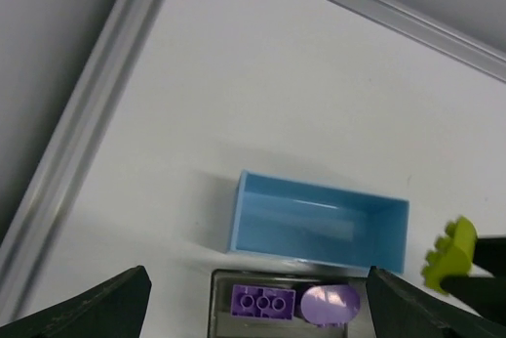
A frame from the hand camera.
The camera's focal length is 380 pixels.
Input: If the lime green lego at (x=450, y=258) and the purple lego at (x=252, y=302) traded places in a tray, with the purple lego at (x=252, y=302) moving to where the lime green lego at (x=450, y=258) is, which way in the image would the purple lego at (x=252, y=302) move, left or right?
A) right
B) left
Output: A
Input: Would pushing the lime green lego at (x=450, y=258) toward the purple lego at (x=252, y=302) send it rightward in this image?
A) no
B) yes
Output: A
Input: In a depth map from this camera where larger values mean farther, would the purple lego at (x=252, y=302) have a larger value than the lime green lego at (x=450, y=258)?
A) yes
B) no
Output: A
